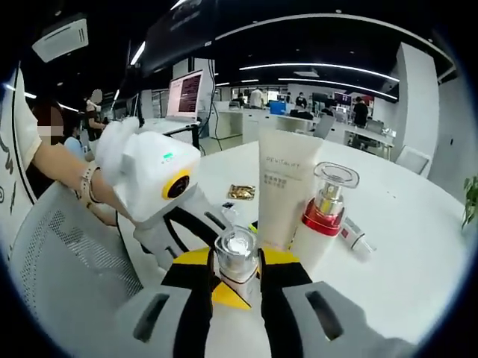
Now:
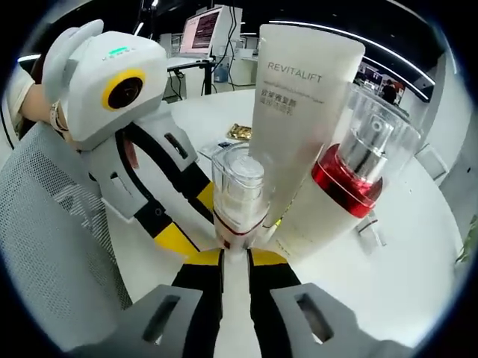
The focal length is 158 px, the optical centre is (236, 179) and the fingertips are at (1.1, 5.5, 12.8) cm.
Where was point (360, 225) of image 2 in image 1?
[349, 241]
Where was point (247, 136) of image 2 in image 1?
[244, 194]
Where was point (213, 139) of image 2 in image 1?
[217, 201]
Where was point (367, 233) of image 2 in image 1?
[358, 245]
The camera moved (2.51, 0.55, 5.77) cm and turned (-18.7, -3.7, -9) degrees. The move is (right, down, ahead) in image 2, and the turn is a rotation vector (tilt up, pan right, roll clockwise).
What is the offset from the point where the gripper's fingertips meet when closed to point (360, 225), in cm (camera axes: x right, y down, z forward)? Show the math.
In image 1: (349, 241)
Lens distortion: too large to triangulate
Depth ≈ 16.8 cm
Right of the camera ≈ 17.7 cm
Down from the camera ≈ 6.6 cm
Offset = (right, down, depth) - fingertips = (17.7, 6.6, 16.8) - (1.1, 5.5, 12.8) = (16.6, 1.1, 4.0) cm
Between the fingers? no
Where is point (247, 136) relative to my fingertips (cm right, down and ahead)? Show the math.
In image 1: (244, 194)
Lens distortion: small
Corrected for the turn = (244, 194) rotated by (18.7, 3.7, 9) degrees = (256, 144)
Parallax in x = 256 - 247 = 9 px, too small to triangulate
Depth ≈ 31.1 cm
Right of the camera ≈ 2.2 cm
Down from the camera ≈ -8.8 cm
Offset = (right, down, depth) - fingertips = (2.2, -8.8, 31.1) - (1.1, 5.5, 12.8) = (1.1, -14.3, 18.3) cm
Between the fingers? no
